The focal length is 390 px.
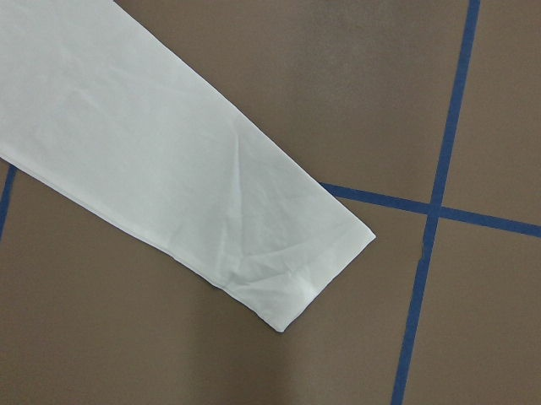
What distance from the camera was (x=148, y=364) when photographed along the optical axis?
36.3 centimetres

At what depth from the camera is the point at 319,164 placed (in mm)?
362

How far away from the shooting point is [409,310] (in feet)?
1.142

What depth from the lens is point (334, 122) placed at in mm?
362

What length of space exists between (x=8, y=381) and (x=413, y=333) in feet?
1.255

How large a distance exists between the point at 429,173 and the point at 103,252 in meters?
0.312

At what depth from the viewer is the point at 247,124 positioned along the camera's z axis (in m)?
0.368

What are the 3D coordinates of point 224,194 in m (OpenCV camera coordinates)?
(-0.044, -0.006, 0.366)

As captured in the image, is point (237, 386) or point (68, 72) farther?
point (68, 72)

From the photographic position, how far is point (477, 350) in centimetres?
34.2

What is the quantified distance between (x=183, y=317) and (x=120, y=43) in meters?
0.272

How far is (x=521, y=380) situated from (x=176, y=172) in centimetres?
35.9

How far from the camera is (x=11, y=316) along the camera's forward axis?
14.77 inches

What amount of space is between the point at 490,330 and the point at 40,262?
41.9cm

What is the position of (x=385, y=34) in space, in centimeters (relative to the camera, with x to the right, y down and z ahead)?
(10.6, -15.6, 36.3)

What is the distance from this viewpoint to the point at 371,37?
0.364m

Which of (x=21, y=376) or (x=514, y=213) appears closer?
(x=514, y=213)

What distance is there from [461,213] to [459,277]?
0.056m

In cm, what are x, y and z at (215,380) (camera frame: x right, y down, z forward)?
(-5.2, 16.4, 35.8)

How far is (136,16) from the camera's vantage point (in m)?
0.382
